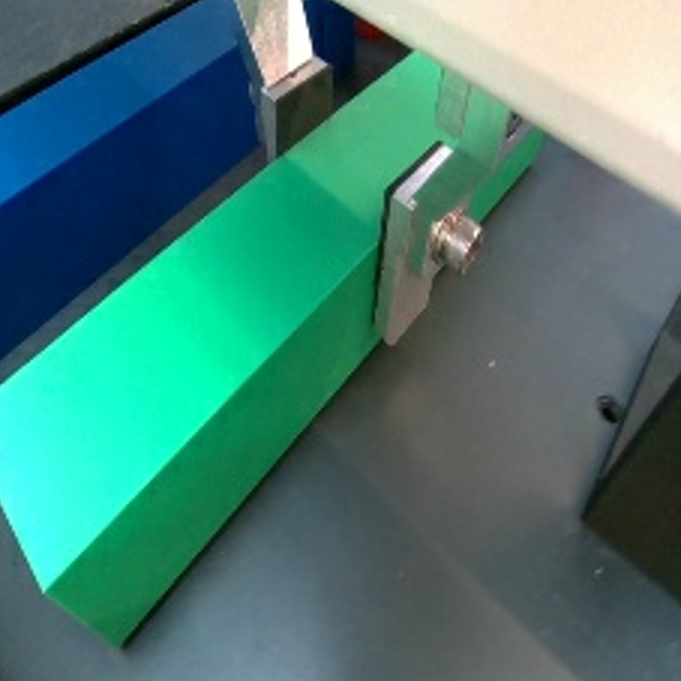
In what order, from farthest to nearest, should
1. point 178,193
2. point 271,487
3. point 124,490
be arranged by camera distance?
point 178,193, point 271,487, point 124,490

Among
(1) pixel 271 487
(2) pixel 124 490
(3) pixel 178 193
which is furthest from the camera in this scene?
(3) pixel 178 193

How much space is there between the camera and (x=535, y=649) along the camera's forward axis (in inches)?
4.39

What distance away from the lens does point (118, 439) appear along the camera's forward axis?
0.101m

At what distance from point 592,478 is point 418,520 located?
5.0cm

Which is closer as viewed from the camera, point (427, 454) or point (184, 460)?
point (184, 460)

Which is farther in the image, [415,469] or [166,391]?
[415,469]

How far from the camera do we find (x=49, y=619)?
0.368 feet

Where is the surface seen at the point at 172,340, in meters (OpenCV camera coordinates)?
(-0.041, 0.000, 0.114)

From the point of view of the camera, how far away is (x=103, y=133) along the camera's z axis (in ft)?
0.499

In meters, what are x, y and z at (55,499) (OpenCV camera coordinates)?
(-0.060, 0.025, 0.094)

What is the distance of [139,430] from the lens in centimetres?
10.2

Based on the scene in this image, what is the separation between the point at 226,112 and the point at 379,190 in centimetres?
8.2

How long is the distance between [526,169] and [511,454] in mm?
106

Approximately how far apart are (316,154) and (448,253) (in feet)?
0.167

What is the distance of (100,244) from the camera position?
0.546ft

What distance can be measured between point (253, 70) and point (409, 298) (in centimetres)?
7.0

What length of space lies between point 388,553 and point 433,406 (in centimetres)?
3.8

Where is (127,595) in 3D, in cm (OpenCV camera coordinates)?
(-5.2, 4.7, 11.1)

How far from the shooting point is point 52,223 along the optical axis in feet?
0.489

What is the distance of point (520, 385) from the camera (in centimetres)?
14.9

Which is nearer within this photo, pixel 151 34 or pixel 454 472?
pixel 454 472

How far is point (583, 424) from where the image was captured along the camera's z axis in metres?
0.142
